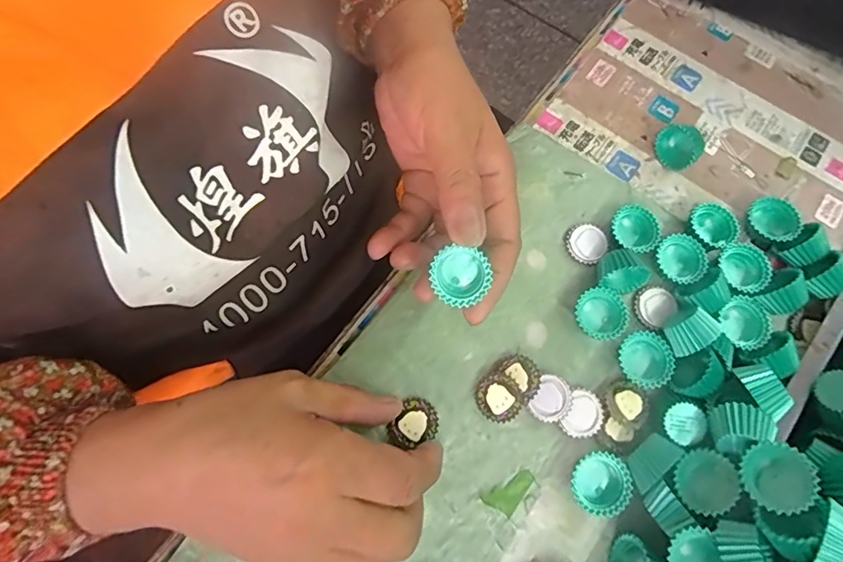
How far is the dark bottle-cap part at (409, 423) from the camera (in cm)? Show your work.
Opposite edges: (412, 396), (412, 449)
Real span ≈ 3.1 cm
Span in pixels = 449 − 396 = 53 px
Focal length ≈ 500 px
Depth = focal length × real span / span in pixels = 500 × 3.1 / 53 = 29.2 cm
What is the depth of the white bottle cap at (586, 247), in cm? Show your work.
Opposite edges: (565, 244), (608, 244)
Real span ≈ 3.0 cm
Span in pixels = 608 − 565 = 43 px
Depth = focal length × real span / span in pixels = 500 × 3.0 / 43 = 34.9 cm
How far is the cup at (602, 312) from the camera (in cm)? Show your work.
Opposite edges: (574, 312), (629, 312)
Real span ≈ 3.5 cm
Span in pixels = 629 − 574 = 55 px
Depth = focal length × real span / span in pixels = 500 × 3.5 / 55 = 31.8 cm
